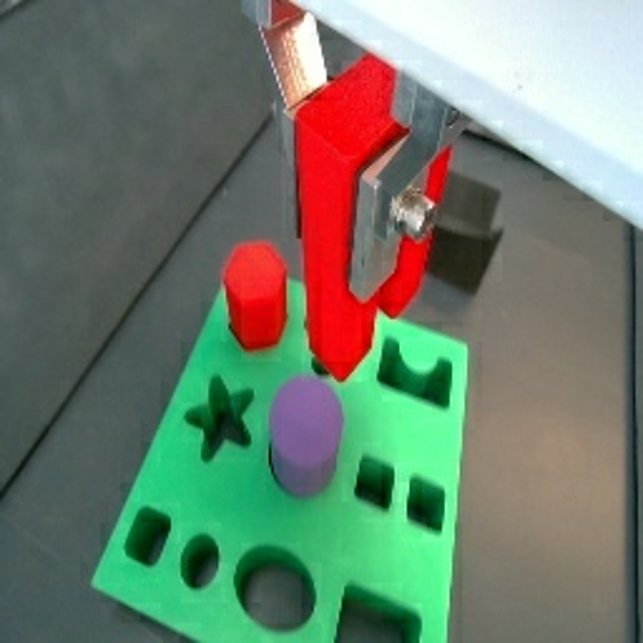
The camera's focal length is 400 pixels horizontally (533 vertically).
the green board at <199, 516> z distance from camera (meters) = 0.280
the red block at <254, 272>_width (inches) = 1.8
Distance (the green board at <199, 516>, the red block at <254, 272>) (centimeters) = 14.2
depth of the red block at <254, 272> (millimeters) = 313
